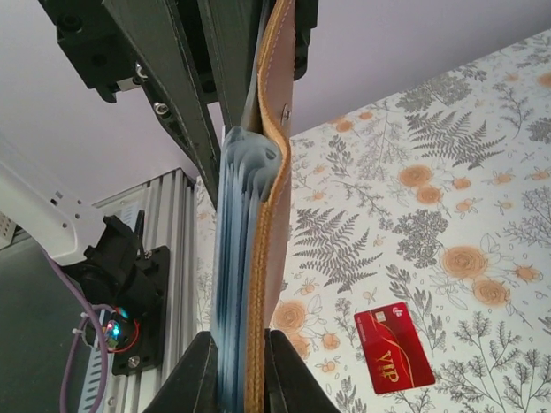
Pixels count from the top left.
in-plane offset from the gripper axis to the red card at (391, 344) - 14 cm to the right, then 20 cm down
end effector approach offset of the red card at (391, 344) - 21 cm
